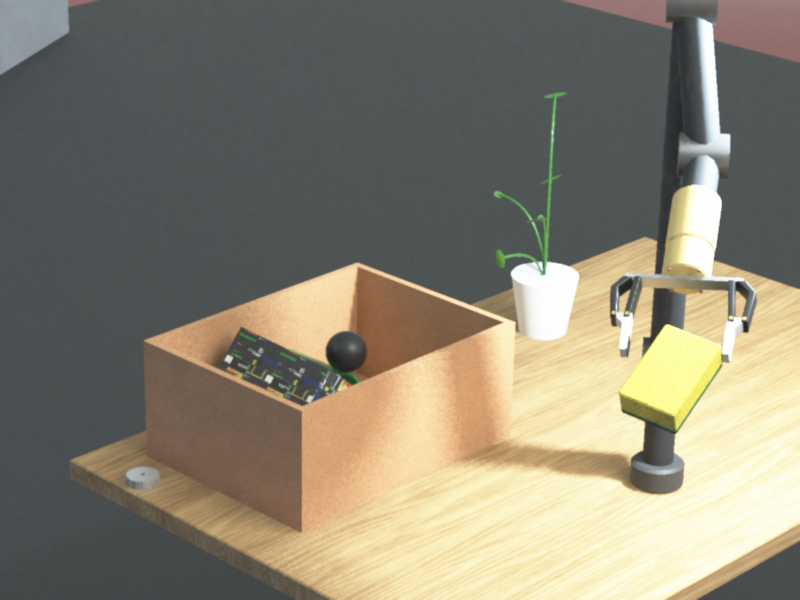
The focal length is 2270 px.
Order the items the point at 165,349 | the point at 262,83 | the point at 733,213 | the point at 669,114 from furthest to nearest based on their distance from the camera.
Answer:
1. the point at 262,83
2. the point at 733,213
3. the point at 165,349
4. the point at 669,114

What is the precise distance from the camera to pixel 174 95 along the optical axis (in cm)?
741.2

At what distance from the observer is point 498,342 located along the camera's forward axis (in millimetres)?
3055

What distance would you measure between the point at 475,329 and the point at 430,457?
20.4 cm

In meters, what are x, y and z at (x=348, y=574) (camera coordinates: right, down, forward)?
(-0.063, 0.335, 2.772)

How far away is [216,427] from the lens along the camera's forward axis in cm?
293.1

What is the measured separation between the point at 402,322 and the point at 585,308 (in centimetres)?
44.9

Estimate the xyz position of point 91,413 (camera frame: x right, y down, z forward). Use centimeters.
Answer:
(-70.6, 26.0, 520.0)

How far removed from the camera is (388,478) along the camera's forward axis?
2964mm

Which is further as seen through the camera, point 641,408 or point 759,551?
point 759,551

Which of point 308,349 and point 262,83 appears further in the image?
point 262,83

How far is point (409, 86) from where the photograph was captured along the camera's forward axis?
24.772 feet

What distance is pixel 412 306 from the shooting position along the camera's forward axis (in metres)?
3.188

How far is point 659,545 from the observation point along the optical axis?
9.364ft

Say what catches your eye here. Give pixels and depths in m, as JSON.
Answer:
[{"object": "sponge", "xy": [670, 379], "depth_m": 2.483}, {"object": "gear", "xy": [142, 478], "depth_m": 2.969}]

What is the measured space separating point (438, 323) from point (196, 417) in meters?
0.397

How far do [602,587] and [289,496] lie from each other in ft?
1.353

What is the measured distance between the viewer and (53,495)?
15.837 feet
